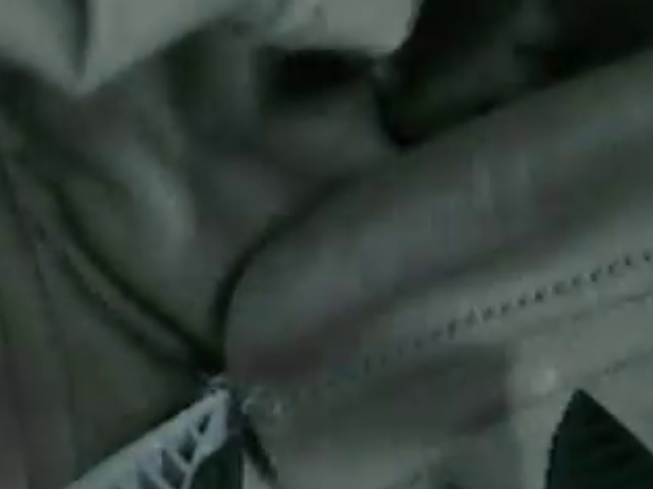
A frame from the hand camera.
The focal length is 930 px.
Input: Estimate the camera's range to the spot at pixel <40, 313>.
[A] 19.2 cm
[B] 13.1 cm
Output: B
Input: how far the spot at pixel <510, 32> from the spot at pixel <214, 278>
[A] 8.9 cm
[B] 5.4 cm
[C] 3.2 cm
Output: B
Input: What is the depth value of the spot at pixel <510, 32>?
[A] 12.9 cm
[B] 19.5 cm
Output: A
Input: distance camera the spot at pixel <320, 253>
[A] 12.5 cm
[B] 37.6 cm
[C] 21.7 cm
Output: A
